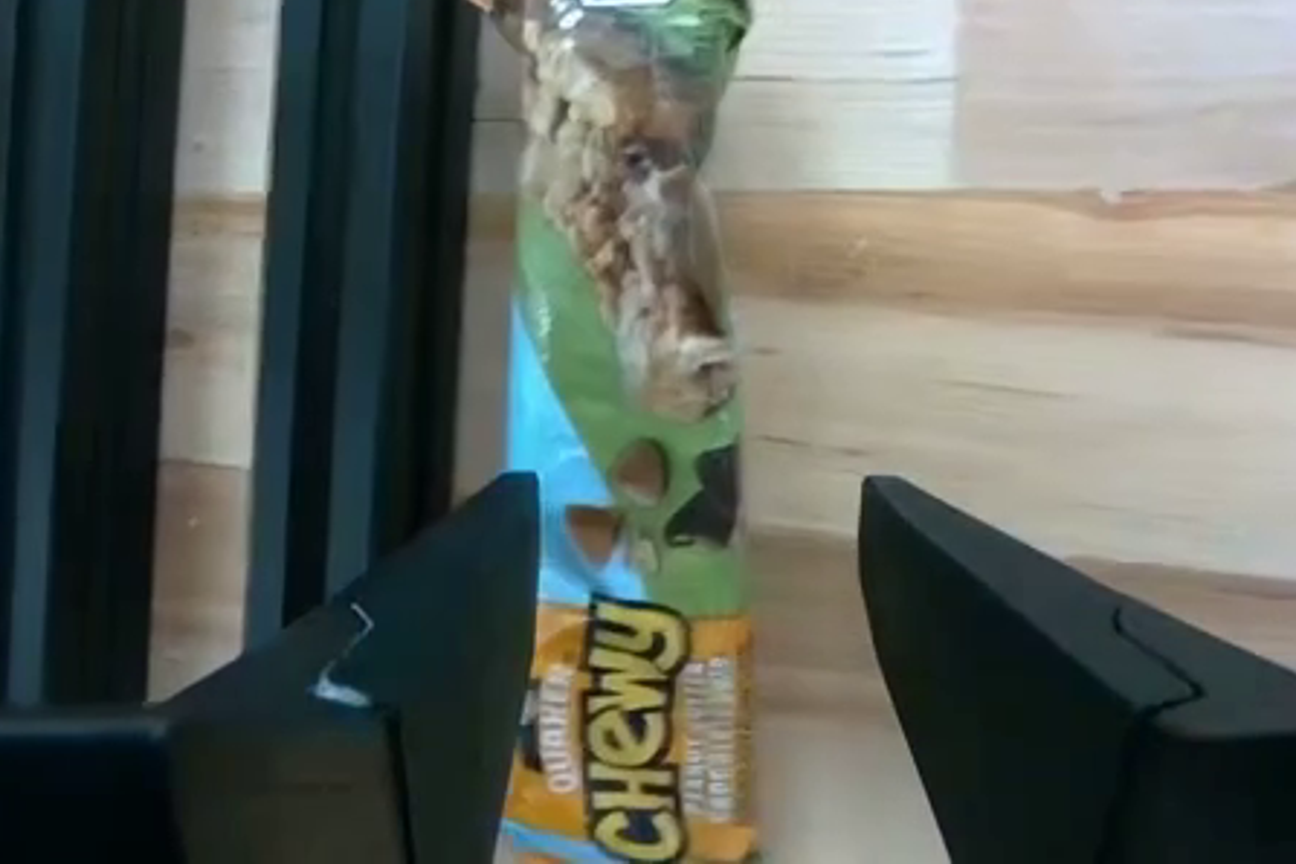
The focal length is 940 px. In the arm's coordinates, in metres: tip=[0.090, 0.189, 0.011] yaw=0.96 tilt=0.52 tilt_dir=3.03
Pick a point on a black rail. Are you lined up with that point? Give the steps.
Black rail: pixel (143, 256)
Where the gripper would land: (700, 514)
Error right in the image ~ -0.089 m
Error up in the image ~ 0.038 m
Image right, in the arm's axes = (cos(yaw), sin(yaw)) = (cos(0.96), sin(0.96)) = (0.574, 0.819)
Image up, in the arm's axes = (-sin(yaw), cos(yaw)) = (-0.819, 0.574)
Move = error right * image right + error up * image up = -0.089 * (0.574, 0.819) + 0.038 * (-0.819, 0.574) = (-0.082, -0.051) m
Target = tip + move = (0.090, 0.189) + (-0.082, -0.051) = (0.008, 0.138) m
Length of the move = sqrt((-0.082)**2 + (-0.051)**2) = 0.097 m
Lined up (within 0.02 m)? 0.097 >= 0.02, so no
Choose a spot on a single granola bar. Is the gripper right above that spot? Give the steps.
Single granola bar: pixel (621, 282)
Where the gripper would land: (700, 514)
Error right in the image ~ -0.008 m
Error up in the image ~ 0.026 m
Image right, in the arm's axes = (cos(yaw), sin(yaw)) = (cos(0.96), sin(0.96)) = (0.574, 0.819)
Image up, in the arm's axes = (-sin(yaw), cos(yaw)) = (-0.819, 0.574)
Move = error right * image right + error up * image up = -0.008 * (0.574, 0.819) + 0.026 * (-0.819, 0.574) = (-0.026, 0.008) m
Target = tip + move = (0.090, 0.189) + (-0.026, 0.008) = (0.064, 0.197) m
Length of the move = sqrt((-0.026)**2 + 0.008**2) = 0.027 m
Lined up (within 0.02 m)? 0.027 >= 0.02, so no
